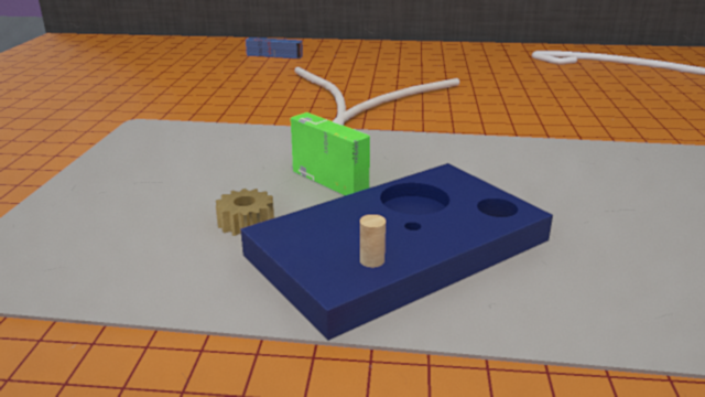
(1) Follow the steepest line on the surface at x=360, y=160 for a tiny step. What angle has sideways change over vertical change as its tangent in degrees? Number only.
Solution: 0
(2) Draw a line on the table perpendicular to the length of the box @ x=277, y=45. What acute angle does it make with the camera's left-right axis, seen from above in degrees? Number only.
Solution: 77
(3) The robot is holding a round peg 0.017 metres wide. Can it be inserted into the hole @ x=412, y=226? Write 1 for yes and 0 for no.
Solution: 0
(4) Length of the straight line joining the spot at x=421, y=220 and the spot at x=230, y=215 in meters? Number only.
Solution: 0.106
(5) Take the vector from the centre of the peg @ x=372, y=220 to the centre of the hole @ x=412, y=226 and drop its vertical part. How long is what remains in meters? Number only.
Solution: 0.040
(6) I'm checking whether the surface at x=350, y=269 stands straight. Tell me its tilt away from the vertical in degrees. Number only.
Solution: 90
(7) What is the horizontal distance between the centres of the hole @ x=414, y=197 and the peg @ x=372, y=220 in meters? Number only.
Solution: 0.071
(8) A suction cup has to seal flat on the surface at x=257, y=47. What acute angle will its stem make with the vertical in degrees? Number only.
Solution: 90
